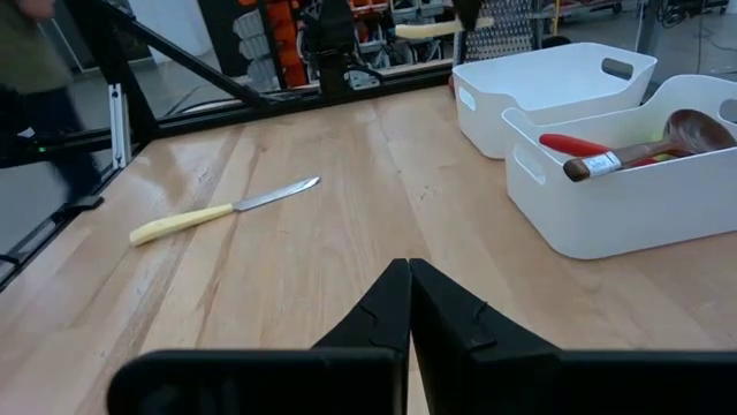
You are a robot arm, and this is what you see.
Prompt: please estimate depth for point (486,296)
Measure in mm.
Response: Point (486,296) sits about 272 millimetres away.

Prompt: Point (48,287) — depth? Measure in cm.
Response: Around 36.3 centimetres.

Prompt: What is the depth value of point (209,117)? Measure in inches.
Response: The depth is 27.4 inches.

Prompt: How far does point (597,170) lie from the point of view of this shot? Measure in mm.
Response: Its depth is about 222 millimetres.

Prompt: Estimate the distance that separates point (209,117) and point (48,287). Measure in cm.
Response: Straight line: 41.9 centimetres.

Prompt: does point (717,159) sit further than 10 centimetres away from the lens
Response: yes

